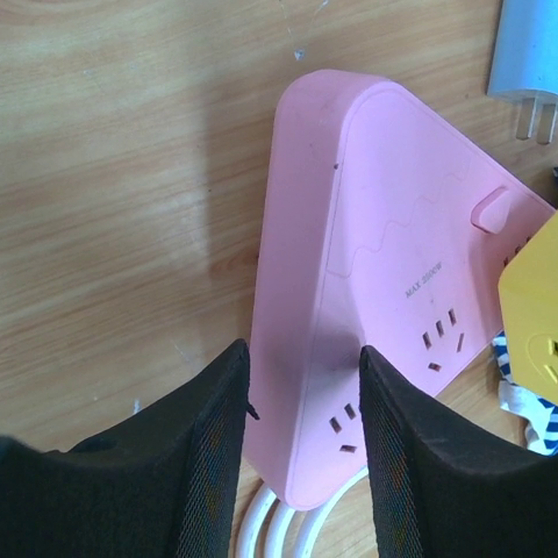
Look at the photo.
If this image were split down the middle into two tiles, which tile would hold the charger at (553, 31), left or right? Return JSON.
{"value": "right"}
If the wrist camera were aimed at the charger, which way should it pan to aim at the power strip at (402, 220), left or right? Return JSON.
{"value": "left"}
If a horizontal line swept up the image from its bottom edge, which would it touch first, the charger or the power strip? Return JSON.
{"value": "the power strip"}
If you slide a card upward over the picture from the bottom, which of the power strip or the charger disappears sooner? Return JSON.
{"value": "the power strip"}
